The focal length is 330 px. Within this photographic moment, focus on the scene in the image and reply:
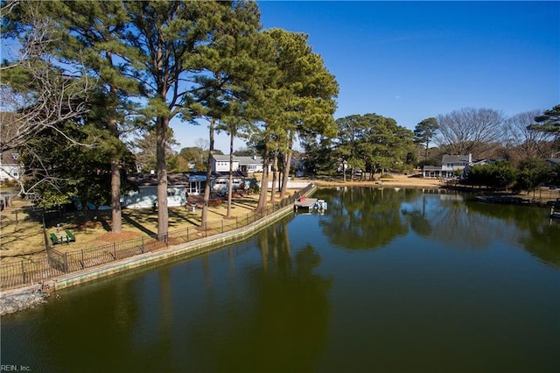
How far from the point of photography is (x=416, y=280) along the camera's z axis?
13.9 meters

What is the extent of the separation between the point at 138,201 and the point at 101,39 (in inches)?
629

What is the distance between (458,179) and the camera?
61.8 metres

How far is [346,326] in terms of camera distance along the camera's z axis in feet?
33.0

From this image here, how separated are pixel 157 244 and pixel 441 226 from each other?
68.6ft

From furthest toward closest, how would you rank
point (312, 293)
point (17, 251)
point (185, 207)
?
point (185, 207)
point (17, 251)
point (312, 293)

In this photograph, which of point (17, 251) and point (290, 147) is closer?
point (17, 251)

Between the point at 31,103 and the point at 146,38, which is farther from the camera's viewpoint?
the point at 146,38

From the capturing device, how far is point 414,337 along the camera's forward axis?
9.40 metres

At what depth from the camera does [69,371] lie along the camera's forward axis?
7.83 meters

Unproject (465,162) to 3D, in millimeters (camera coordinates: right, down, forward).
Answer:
(40992, -5305, 72875)

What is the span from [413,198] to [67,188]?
3956 cm

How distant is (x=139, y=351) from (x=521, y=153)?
70492 millimetres

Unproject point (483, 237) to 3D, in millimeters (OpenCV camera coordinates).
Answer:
(13511, 3400, 21953)

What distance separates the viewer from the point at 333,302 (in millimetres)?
11711

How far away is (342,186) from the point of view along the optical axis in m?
58.3

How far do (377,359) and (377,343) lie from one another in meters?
0.69

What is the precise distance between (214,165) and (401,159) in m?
42.2

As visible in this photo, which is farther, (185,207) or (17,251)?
(185,207)

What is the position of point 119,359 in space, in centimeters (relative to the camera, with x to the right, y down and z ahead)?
(-403, 434, 830)

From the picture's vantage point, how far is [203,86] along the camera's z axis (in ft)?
53.0

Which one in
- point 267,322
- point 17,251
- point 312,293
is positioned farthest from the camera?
point 17,251

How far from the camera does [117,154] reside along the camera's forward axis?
15.0m
